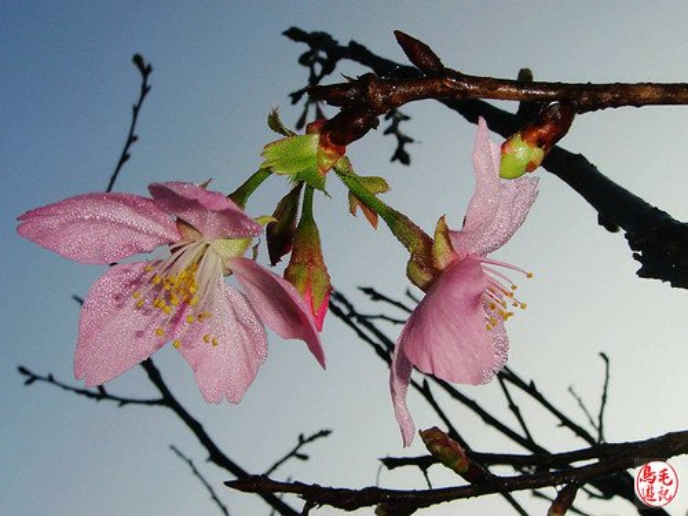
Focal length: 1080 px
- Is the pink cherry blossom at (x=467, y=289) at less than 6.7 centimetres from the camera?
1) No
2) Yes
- 1
